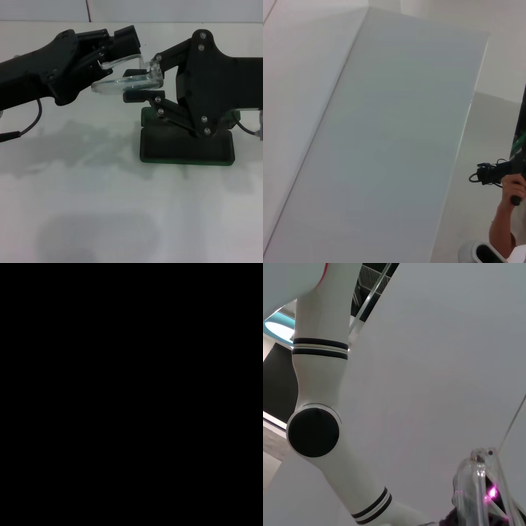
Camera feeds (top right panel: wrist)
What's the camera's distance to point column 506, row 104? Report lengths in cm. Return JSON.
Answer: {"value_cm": 206.7}
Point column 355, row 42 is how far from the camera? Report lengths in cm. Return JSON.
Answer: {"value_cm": 99.5}
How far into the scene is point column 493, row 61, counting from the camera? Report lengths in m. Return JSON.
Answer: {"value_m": 2.169}
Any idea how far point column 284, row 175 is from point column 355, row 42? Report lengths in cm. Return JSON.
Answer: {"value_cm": 44.1}
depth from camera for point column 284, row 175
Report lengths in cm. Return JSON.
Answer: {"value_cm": 80.6}
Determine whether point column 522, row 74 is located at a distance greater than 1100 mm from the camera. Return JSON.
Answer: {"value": true}
